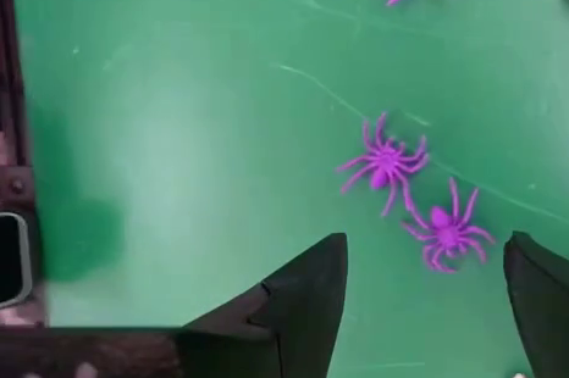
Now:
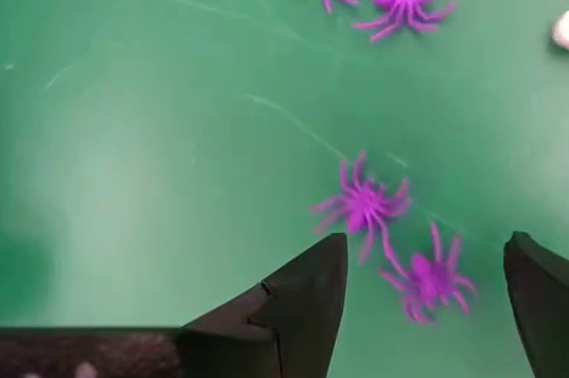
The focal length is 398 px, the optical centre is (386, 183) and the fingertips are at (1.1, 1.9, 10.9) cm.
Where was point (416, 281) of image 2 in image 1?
[435, 233]
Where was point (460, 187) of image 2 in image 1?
[477, 143]
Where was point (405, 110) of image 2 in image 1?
[423, 70]
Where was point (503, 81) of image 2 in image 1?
[519, 36]
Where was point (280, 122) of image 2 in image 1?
[308, 89]
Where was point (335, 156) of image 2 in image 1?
[358, 117]
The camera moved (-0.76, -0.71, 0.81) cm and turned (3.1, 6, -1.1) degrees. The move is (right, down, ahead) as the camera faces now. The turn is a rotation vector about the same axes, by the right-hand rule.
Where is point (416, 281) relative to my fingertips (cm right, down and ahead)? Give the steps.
Same point in image 1: (435, 233)
Lens distortion: small
Corrected for the turn = (435, 233) rotated by (-3.1, -6, 1.1) degrees = (392, 255)
Shift in y = 255 - 281 = -26 px
Pixels from centre = 255 - 183 = 72 px
Depth = (focal length × move down - pixels from centre × move ahead) / shift = (398 × (-0.71) - 72 × 0.81) / (-26) = (-282.58 - 58.32) / (-26) = -340.9 / (-26) = 13.1 cm
Right of the camera = (x - centre x) × depth / focal length = (416 - 386) × 13.1 / 398 = 1.0 cm
Down from the camera = (y - centre y) × depth / focal length = (281 - 183) × 13.1 / 398 = 3.2 cm
From the fingertips = (right, down, depth) - fingertips = (1.0, 3.2, 13.1) - (1.1, 1.9, 10.9) = (-0.1, 1.3, 2.2) cm
Would closing now pinch that exact spot? no
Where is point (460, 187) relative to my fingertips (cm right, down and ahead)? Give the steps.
Same point in image 1: (477, 143)
Lens distortion: small
Corrected for the turn = (477, 143) rotated by (-3.1, -6, 1.1) degrees = (434, 167)
Shift in x = 434 - 460 = -26 px
Pixels from centre = 434 - 386 = 48 px
Depth = (focal length × move right - pixels from centre × move ahead) / shift = (398 × (-0.76) - 48 × 0.81) / (-26) = (-302.48 - 38.88) / (-26) = -341.36 / (-26) = 13.1 cm
Right of the camera = (x - centre x) × depth / focal length = (460 - 386) × 13.1 / 398 = 2.4 cm
Down from the camera = (y - centre y) × depth / focal length = (187 - 183) × 13.1 / 398 = 0.1 cm
From the fingertips = (right, down, depth) - fingertips = (2.4, 0.1, 13.1) - (1.1, 1.9, 10.9) = (1.3, -1.8, 2.2) cm
Would closing now pinch that exact spot? no
